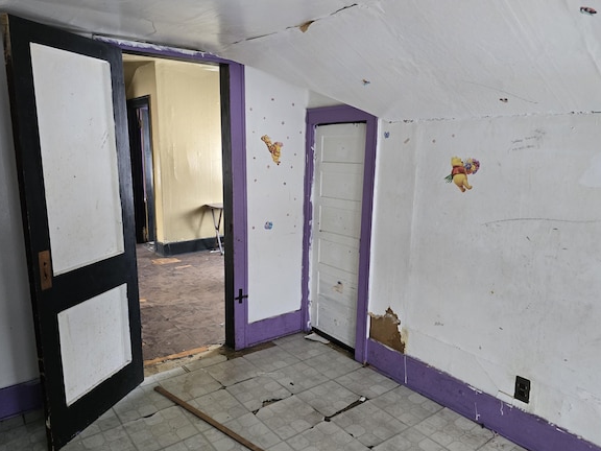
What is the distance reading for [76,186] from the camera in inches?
87.2

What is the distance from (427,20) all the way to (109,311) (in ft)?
7.19

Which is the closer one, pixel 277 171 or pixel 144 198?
pixel 277 171

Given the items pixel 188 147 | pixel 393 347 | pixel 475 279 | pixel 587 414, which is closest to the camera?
pixel 587 414

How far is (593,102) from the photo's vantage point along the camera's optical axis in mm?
1831

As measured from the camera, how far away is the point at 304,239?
3486 mm

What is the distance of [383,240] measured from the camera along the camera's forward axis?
9.40ft

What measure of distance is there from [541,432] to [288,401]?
1357mm

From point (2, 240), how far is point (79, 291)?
0.52m

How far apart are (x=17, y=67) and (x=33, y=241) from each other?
0.75 metres

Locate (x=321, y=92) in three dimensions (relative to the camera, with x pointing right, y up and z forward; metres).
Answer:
(0.14, 0.88, 2.89)

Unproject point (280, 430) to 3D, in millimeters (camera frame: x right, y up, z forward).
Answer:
(-112, -1123, 2338)

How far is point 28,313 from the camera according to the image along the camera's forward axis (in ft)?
7.87

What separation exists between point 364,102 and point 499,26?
1117mm

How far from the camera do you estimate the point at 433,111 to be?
242cm

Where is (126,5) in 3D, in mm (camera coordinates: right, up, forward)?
(-762, 962, 1899)

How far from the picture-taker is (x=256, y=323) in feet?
10.9

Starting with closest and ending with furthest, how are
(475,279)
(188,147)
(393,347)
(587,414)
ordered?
(587,414), (475,279), (393,347), (188,147)

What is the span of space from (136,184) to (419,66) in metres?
5.48

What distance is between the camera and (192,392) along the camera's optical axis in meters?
2.68

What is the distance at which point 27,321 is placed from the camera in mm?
2399

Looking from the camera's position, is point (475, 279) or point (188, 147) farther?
point (188, 147)
